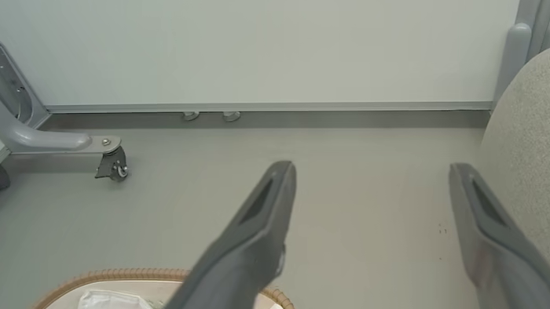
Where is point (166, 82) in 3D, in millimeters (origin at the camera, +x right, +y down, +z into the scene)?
(-209, -143, 814)

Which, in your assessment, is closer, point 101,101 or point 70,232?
point 70,232

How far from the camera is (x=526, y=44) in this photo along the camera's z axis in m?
0.572

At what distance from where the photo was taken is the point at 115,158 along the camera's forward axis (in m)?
0.795

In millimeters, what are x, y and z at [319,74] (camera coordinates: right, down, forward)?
(83, -152, 719)

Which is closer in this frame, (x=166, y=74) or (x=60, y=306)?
(x=60, y=306)

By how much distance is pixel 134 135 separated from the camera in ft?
3.056

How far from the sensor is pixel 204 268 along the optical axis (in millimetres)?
80

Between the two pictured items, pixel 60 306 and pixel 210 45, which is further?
pixel 210 45

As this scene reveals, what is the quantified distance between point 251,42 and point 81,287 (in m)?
0.450

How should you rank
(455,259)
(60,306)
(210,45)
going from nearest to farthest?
(60,306)
(455,259)
(210,45)

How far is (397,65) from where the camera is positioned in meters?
0.670

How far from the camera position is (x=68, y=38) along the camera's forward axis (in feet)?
2.591

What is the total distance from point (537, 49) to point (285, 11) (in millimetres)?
441

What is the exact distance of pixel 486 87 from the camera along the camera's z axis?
25.92 inches

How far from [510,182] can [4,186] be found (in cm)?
92.3

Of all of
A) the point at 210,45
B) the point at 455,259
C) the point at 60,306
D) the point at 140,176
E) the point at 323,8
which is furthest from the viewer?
the point at 140,176

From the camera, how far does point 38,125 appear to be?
0.920 meters

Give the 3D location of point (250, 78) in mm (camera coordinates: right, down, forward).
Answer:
(-45, -148, 762)

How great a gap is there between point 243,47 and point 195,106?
0.185 metres

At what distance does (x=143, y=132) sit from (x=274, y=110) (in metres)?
0.295

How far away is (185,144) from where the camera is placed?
0.872 meters

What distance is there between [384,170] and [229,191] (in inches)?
11.38
